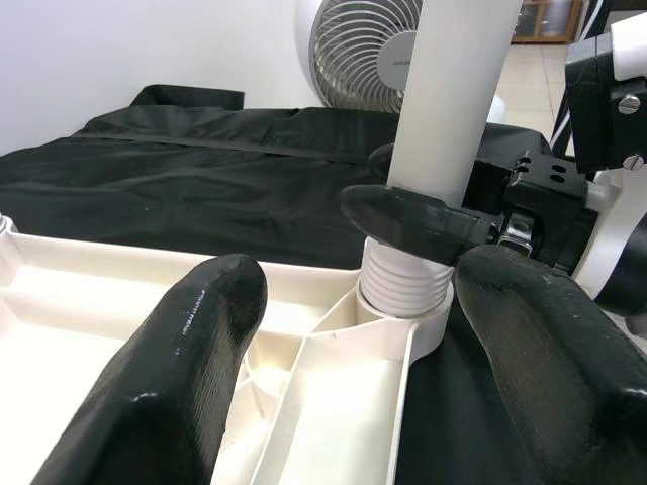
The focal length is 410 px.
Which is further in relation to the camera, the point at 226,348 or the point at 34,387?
the point at 34,387

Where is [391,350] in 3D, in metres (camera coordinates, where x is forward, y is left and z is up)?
(0.239, -0.036, -0.063)

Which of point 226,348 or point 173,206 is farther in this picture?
point 173,206

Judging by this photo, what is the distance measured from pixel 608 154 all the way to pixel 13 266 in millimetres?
375

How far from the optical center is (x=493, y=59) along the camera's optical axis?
0.543ft

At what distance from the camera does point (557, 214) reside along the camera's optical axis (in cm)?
16.8

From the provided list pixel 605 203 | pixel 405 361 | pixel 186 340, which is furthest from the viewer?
pixel 405 361

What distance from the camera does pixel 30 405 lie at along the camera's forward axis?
0.778 ft

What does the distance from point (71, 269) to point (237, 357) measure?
0.285 meters

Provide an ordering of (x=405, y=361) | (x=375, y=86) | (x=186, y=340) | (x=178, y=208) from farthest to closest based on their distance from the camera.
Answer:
(x=375, y=86) → (x=178, y=208) → (x=405, y=361) → (x=186, y=340)

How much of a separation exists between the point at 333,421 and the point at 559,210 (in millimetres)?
149

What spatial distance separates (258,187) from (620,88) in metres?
0.338

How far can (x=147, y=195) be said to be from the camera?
1.399 feet

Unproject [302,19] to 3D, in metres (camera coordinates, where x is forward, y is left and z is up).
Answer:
(0.570, 0.036, 0.308)

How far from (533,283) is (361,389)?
0.565 feet

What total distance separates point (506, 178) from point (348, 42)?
1.405 feet

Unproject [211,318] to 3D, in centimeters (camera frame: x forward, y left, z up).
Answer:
(6.9, 1.9, -1.3)

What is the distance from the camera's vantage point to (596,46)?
141 millimetres

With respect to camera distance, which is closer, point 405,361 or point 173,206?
point 405,361

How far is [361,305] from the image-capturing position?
249 millimetres

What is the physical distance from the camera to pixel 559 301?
6.8cm

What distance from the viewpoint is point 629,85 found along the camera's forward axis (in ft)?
0.447

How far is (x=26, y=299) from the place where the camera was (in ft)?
0.937
